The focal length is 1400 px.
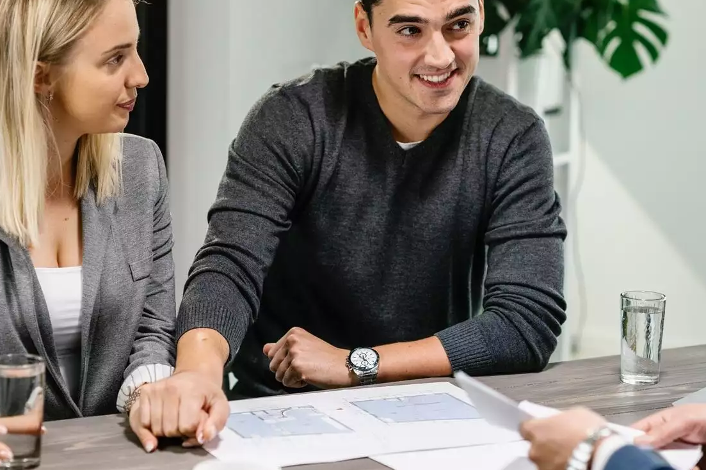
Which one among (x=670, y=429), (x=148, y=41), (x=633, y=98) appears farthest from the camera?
(x=633, y=98)

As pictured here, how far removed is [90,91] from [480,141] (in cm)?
65

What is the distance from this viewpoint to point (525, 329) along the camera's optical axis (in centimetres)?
207

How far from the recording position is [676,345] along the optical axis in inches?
181

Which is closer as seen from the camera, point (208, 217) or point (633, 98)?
point (208, 217)

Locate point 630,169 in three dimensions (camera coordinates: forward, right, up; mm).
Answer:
(4549, 906, 215)

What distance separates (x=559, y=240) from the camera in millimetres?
2220

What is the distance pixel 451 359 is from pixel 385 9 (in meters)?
0.57

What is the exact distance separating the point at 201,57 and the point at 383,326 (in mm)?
1408

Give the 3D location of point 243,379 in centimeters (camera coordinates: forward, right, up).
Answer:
(230, -18, -24)

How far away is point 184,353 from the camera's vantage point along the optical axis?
6.24ft

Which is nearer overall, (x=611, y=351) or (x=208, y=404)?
(x=208, y=404)

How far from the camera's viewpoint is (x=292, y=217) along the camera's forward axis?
231 cm

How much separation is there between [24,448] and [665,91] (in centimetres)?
327

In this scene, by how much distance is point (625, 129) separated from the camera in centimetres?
454

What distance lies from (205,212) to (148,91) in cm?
34

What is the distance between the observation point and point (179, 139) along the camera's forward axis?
11.7ft

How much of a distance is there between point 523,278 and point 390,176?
0.96 feet

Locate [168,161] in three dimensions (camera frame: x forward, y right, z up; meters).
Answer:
(3.59, -0.47, 0.19)

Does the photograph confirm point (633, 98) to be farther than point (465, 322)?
Yes

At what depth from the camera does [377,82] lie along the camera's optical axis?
232 cm

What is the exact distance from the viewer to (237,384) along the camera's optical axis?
2334 millimetres

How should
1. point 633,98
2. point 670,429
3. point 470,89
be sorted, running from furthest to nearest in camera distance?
point 633,98 > point 470,89 > point 670,429
